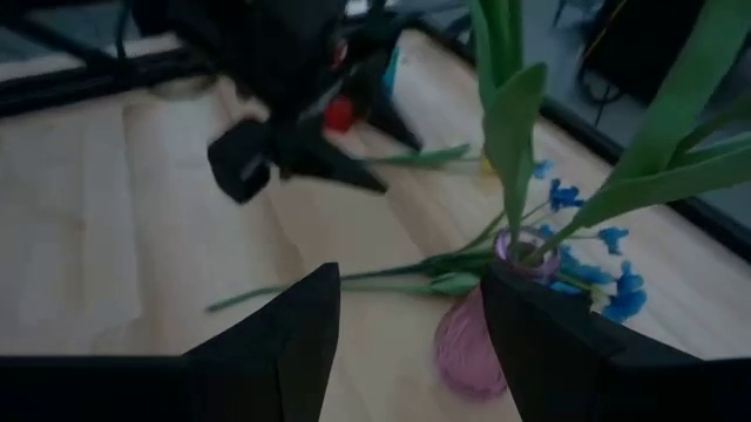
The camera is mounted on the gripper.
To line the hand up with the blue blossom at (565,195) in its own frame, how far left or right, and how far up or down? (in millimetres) 173 right, 60 down
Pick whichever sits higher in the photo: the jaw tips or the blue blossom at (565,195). the blue blossom at (565,195)
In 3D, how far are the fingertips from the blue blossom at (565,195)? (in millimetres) 321
